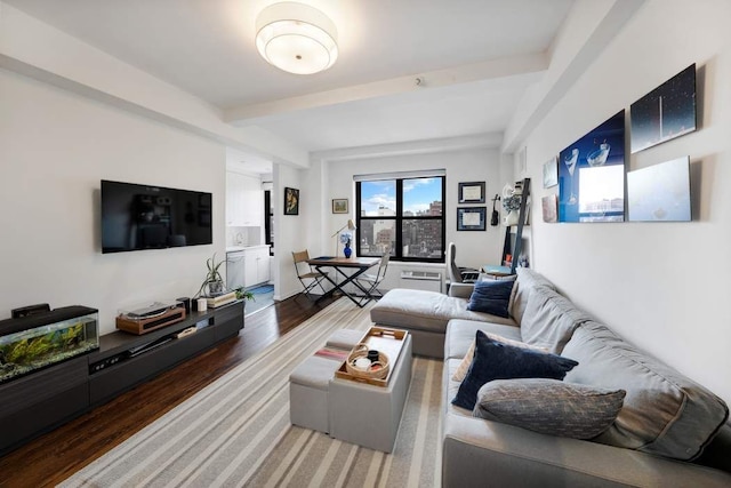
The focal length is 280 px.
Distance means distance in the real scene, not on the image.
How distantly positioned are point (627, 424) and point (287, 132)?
4.42m

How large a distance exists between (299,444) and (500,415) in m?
1.22

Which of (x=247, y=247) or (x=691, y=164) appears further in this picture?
(x=247, y=247)

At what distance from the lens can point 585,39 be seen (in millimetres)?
1554

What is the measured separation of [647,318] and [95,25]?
12.1 feet

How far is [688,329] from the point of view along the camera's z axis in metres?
1.06

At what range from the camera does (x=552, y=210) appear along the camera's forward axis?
2.39m

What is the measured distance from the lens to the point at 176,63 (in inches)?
93.8

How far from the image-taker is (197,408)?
78.7 inches

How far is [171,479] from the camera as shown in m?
1.44

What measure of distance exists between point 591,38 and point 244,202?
5.84 meters

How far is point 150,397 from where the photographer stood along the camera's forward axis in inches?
84.4

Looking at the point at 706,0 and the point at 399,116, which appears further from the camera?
the point at 399,116

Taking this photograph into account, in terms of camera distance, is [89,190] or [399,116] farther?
[399,116]

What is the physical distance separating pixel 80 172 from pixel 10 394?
1.65 metres

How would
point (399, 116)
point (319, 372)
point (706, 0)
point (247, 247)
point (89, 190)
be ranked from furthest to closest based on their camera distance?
point (247, 247)
point (399, 116)
point (89, 190)
point (319, 372)
point (706, 0)

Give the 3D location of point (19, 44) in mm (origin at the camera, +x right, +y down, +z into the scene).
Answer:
(-2210, -1278, 1813)

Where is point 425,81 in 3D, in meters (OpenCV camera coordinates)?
(0.52, -1.42, 2.48)

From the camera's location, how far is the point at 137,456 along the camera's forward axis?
1.58m

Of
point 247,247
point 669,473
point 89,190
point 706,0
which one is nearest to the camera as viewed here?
point 669,473

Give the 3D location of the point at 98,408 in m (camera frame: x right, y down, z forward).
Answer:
(-1.89, 1.17, 2.01)

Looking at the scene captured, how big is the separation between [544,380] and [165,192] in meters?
3.44

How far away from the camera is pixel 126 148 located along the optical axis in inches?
103
